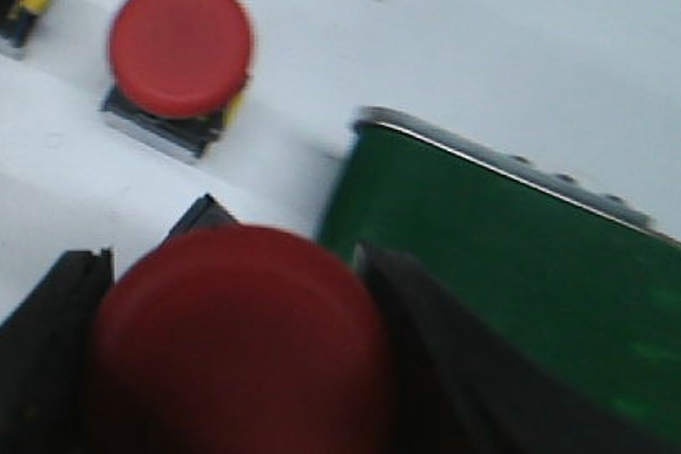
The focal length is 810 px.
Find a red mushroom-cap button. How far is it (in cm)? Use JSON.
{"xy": [240, 379], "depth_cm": 9.5}
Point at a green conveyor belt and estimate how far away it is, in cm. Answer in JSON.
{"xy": [560, 288], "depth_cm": 21.0}
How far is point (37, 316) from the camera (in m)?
0.10
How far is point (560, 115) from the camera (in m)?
0.30
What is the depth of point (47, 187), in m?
0.27
